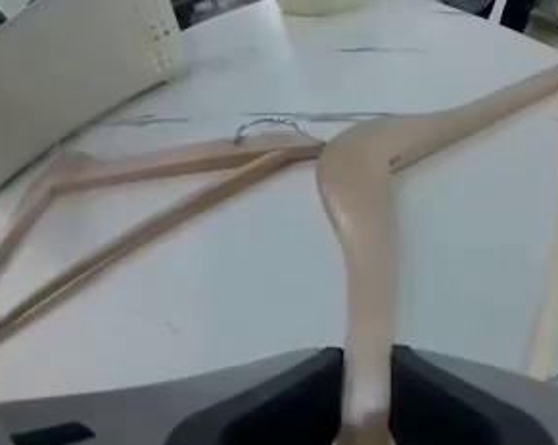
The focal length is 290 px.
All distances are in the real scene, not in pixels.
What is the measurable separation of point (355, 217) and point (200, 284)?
0.300ft

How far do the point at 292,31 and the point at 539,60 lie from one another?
0.993 feet

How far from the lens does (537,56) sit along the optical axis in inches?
7.75

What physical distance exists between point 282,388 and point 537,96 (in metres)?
0.272

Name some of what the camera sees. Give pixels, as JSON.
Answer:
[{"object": "wooden hanger", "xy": [367, 227]}]

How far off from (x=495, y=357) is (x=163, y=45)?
1.297 ft

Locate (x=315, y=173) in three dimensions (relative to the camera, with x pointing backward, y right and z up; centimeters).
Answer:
(-18.2, 2.2, 3.1)

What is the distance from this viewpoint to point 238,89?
275 millimetres

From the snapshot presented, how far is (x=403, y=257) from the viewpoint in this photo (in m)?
0.134

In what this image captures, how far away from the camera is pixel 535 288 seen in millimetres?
102

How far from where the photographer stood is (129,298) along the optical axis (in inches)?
6.70

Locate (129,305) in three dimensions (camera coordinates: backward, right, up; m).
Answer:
(-0.167, -0.088, -0.048)

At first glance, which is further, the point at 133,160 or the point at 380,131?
the point at 133,160

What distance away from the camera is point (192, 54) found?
369 mm

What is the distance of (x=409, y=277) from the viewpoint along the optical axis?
12.8 centimetres

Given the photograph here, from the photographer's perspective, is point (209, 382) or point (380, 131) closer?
point (209, 382)

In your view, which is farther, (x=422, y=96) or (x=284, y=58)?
(x=284, y=58)

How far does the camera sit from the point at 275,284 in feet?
0.487
